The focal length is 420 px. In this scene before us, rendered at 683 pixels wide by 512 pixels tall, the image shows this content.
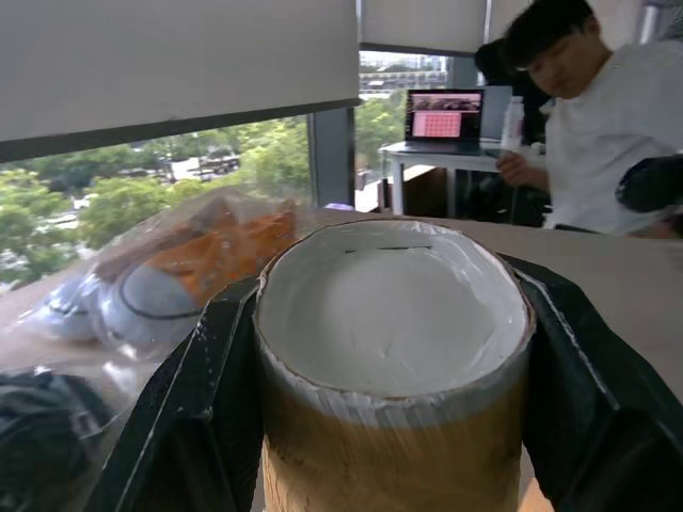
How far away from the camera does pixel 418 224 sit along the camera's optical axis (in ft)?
0.308

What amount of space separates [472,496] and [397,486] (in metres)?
0.014

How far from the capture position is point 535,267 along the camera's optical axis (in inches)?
3.18

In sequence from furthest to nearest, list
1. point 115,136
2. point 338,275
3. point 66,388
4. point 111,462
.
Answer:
point 115,136, point 66,388, point 338,275, point 111,462

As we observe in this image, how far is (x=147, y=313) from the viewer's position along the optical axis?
0.324 metres

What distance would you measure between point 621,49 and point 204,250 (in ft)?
3.236

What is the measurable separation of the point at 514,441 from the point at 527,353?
1.7cm

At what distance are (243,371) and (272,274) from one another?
0.067ft

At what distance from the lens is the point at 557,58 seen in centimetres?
89.5

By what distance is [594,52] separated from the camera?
2.936 feet

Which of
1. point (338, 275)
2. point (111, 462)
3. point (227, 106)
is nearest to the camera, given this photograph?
point (111, 462)

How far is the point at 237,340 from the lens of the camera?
0.067m

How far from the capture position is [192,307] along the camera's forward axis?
1.148 feet

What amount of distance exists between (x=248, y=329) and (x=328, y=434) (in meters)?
0.022

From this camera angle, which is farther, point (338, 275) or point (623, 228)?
point (623, 228)

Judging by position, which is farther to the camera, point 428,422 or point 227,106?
point 227,106

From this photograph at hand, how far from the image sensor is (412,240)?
0.092 meters

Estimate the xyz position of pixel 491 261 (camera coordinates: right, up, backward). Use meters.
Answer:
(0.029, -0.001, -0.080)

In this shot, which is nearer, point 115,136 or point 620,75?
point 115,136

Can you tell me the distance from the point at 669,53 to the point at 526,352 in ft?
3.676

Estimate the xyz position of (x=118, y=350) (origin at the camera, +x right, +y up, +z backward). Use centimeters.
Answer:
(-17.3, -7.3, -32.2)

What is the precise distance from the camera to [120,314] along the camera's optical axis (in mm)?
319

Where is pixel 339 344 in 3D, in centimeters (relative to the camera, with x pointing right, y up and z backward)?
(0.0, -1.5, -7.1)
